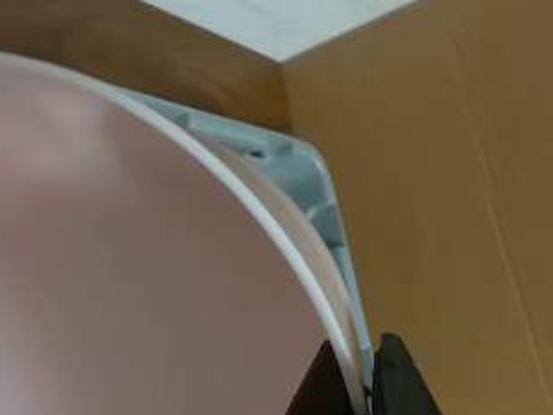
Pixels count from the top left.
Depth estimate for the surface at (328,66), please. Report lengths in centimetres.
55.1 centimetres.
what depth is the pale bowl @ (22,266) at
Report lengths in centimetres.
14.9 centimetres.
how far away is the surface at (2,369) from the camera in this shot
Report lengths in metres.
0.153 metres.
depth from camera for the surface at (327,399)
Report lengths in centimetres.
7.2 centimetres.
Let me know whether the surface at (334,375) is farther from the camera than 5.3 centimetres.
Yes.
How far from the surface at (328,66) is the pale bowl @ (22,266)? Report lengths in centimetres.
44.4 centimetres.
